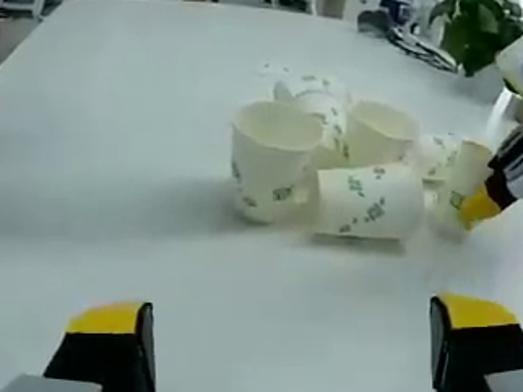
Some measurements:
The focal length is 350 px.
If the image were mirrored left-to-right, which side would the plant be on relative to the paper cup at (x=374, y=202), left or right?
left
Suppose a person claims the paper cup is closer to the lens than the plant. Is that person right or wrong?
right
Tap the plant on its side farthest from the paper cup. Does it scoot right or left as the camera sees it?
left
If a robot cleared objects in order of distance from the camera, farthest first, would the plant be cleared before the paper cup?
yes
